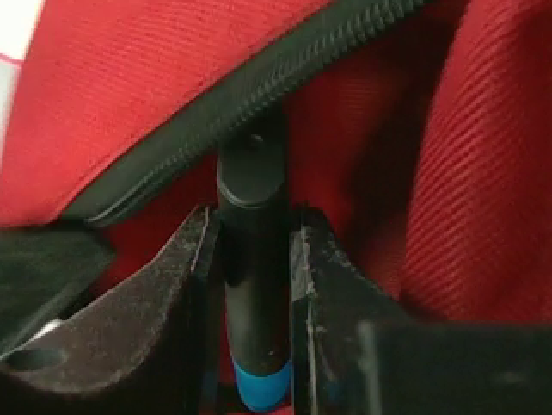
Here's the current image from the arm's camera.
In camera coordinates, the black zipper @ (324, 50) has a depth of 10.4 cm.
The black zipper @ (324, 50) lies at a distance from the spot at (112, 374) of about 5.5 cm.
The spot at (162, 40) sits 12.8 cm from the camera.
